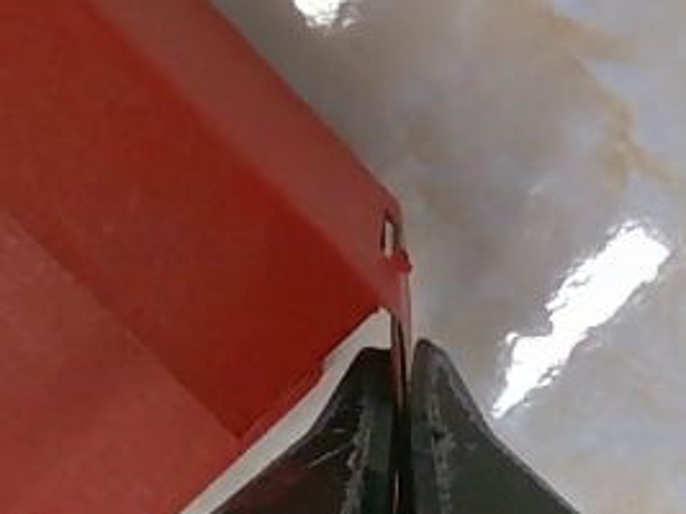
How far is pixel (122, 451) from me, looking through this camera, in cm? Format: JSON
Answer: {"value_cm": 18.6}
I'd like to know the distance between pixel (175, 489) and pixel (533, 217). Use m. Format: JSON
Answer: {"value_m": 0.086}
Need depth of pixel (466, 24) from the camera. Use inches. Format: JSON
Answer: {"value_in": 7.6}
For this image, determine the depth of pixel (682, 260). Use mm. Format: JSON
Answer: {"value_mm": 200}
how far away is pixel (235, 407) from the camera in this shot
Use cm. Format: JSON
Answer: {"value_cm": 12.0}
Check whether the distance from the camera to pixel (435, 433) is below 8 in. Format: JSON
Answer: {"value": true}
